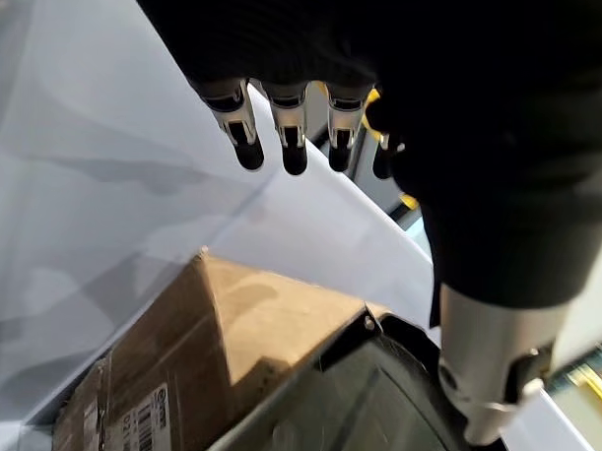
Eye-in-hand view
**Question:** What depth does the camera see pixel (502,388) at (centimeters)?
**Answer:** 6.9 cm

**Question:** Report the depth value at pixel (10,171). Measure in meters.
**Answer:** 0.149 m

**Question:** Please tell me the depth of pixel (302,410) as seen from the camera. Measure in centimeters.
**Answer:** 12.8 cm

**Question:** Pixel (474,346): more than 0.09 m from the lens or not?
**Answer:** no

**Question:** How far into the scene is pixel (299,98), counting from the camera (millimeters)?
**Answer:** 140 mm

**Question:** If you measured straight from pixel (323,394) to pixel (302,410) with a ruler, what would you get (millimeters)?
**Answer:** 13 mm

